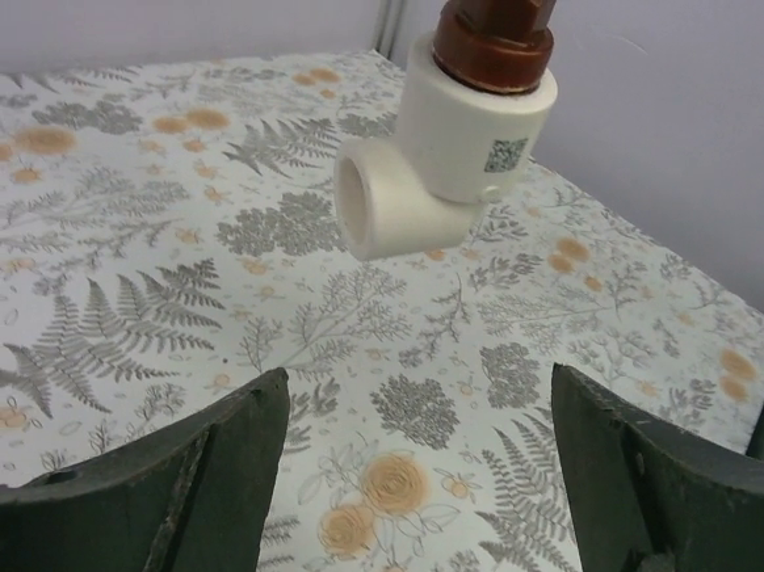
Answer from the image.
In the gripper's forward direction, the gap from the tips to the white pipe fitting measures 0.030 m.
